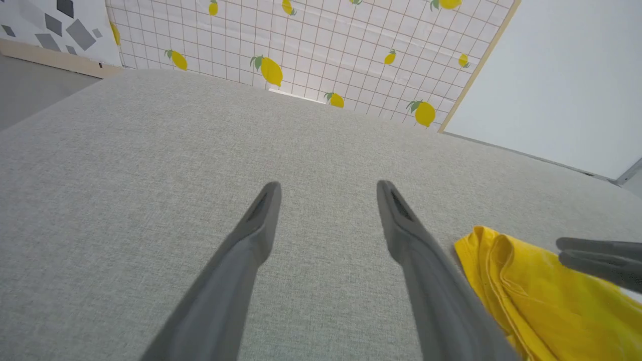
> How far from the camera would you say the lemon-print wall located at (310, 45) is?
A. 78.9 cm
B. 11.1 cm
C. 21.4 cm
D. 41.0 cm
A
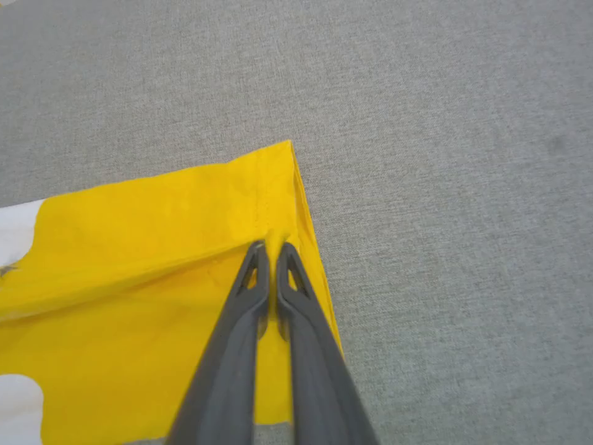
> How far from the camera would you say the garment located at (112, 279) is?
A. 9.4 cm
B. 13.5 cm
B
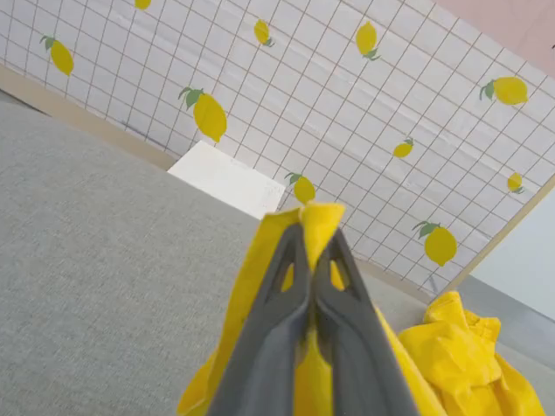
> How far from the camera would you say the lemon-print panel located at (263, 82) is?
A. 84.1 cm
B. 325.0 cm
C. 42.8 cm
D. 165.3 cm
A
